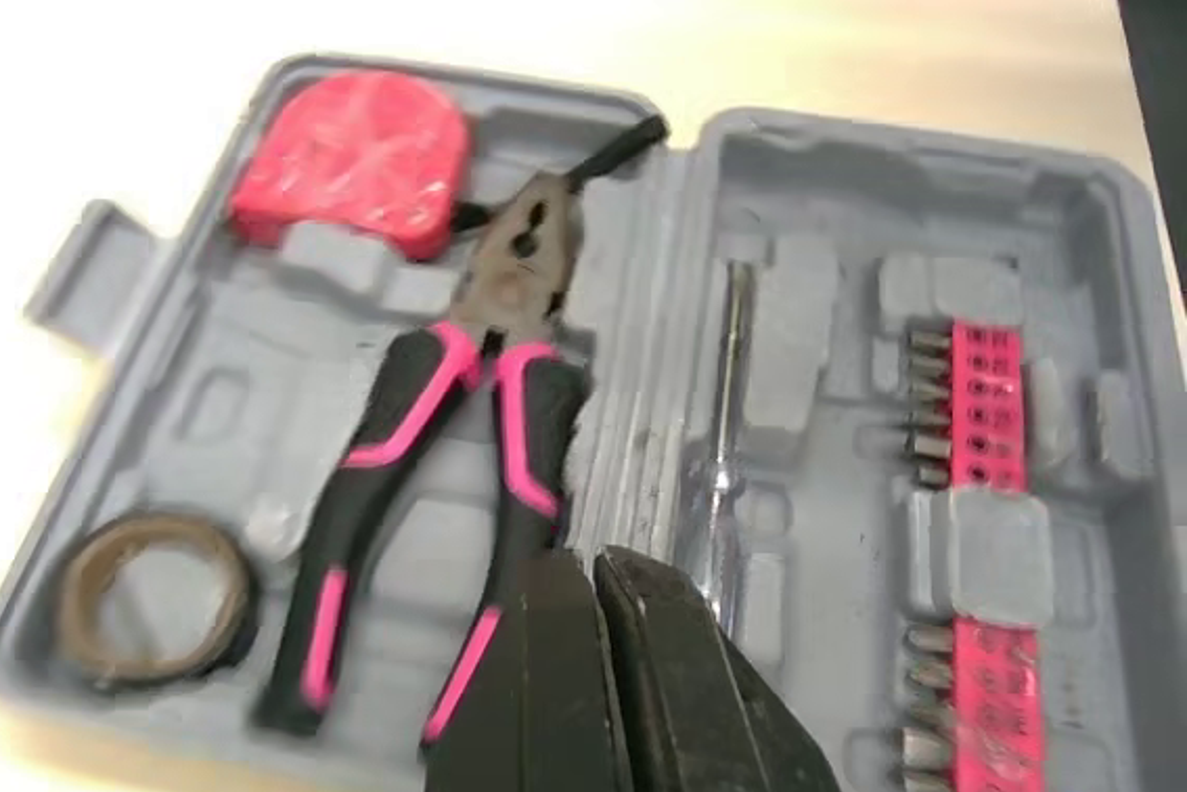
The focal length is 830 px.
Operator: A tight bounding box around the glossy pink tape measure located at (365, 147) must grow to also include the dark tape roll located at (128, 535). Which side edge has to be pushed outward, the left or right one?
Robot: left
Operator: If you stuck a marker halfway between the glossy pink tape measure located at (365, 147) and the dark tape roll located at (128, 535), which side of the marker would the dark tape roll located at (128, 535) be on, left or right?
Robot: left
